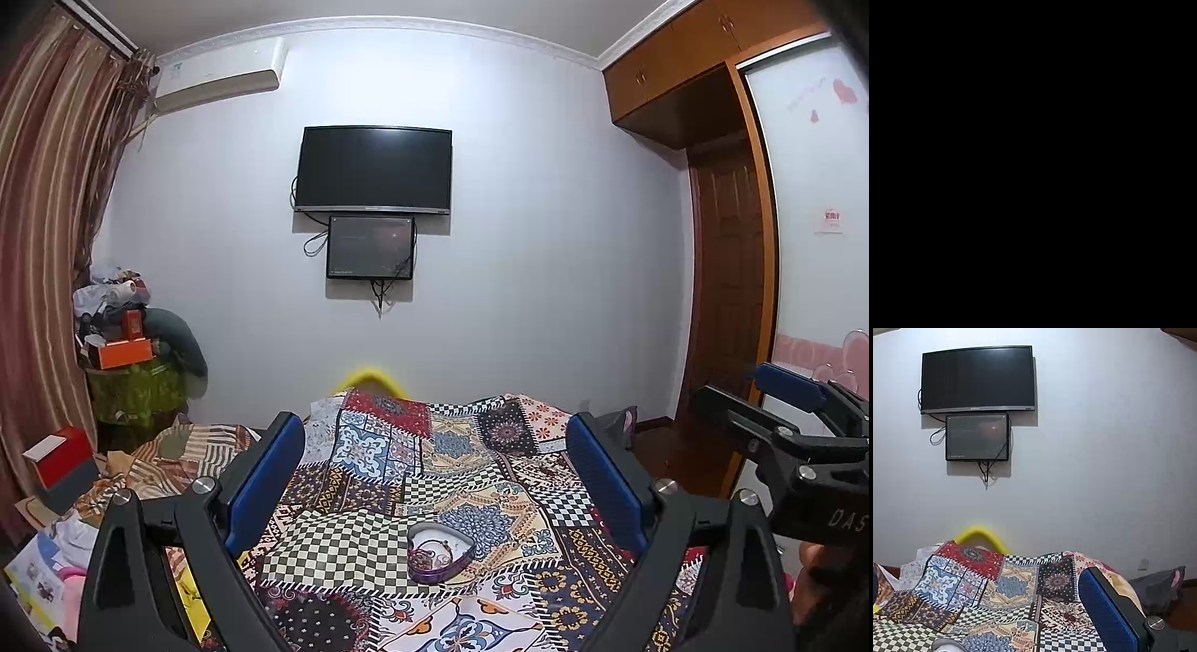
Please verify whether the lens is less than 2 m from pixel column 915, row 372. Reply YES or NO.

YES.

If I'm looking through this camera, how far away is pixel column 1111, row 335 (metres)?

From where the picture was taken, pixel column 1111, row 335 is about 1.53 m away.

Which object lies further away from the lens, pixel column 981, row 542 or pixel column 927, row 641?

Out of pixel column 981, row 542 and pixel column 927, row 641, the one further from the camera is pixel column 981, row 542.

Depth of pixel column 1150, row 588 from the viewer (metres)?

From the viewpoint of this photo, pixel column 1150, row 588 is 1.49 m away.

Between pixel column 927, row 641 and pixel column 1110, row 500, how far is it (metres)?

The straight-line distance between pixel column 1110, row 500 and pixel column 927, row 641 is 1.45 m.

Estimate the camera's range to pixel column 914, row 502. [metres]

Judging by eye, pixel column 914, row 502 is 1.57 m from the camera.

